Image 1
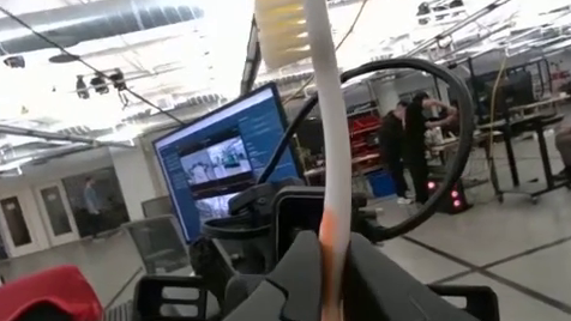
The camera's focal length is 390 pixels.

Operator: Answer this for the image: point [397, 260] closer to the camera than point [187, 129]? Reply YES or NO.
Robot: NO
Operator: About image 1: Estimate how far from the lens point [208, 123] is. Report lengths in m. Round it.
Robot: approximately 1.2m
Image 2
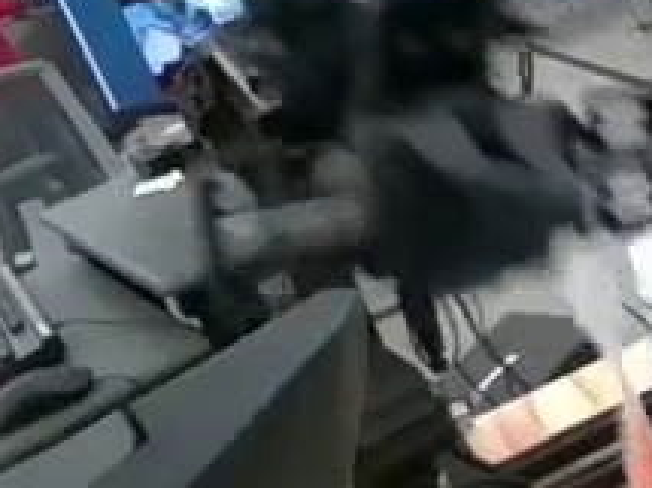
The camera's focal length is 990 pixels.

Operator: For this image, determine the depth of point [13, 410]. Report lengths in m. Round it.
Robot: approximately 1.2m
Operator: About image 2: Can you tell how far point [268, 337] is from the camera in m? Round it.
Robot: approximately 0.1m
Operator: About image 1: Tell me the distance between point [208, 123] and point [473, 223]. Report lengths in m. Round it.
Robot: approximately 4.0m
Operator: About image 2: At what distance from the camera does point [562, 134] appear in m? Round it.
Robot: approximately 0.3m
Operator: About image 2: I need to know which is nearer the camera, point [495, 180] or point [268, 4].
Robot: point [495, 180]
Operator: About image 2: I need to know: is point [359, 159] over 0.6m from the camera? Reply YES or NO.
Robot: NO
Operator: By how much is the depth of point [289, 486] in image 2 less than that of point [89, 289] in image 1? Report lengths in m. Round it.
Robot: 1.5m
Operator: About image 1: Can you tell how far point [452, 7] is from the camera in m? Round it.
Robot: approximately 5.0m
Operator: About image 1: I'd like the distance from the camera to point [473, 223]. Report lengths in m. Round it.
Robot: approximately 4.3m
